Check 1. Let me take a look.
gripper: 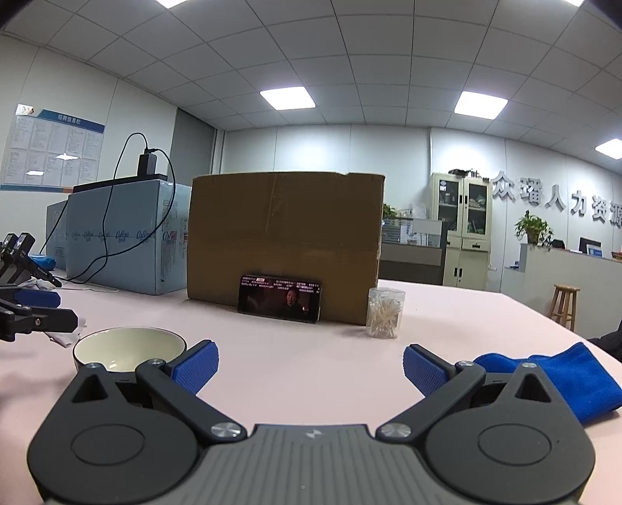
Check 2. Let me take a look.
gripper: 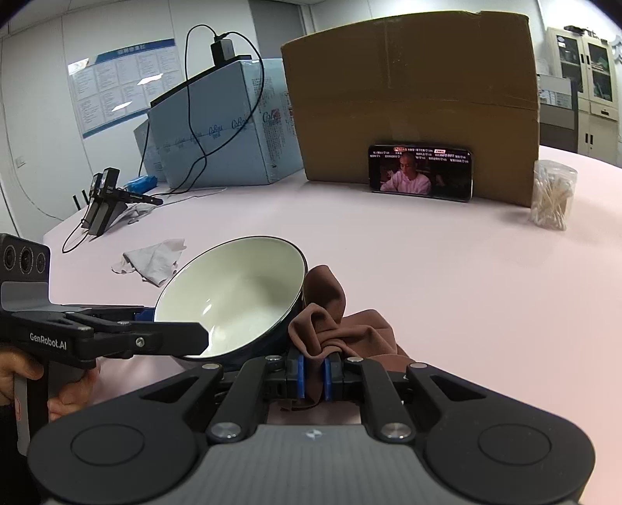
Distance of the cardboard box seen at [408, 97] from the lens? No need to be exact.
The camera is 0.3 m from the cardboard box seen at [408, 97].

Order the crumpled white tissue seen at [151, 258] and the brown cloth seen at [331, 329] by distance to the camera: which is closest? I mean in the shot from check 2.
The brown cloth is in front.

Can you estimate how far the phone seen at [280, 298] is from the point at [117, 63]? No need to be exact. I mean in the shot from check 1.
I'd say 3.4 m.

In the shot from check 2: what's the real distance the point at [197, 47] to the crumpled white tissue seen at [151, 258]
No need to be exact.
About 3.4 m apart.

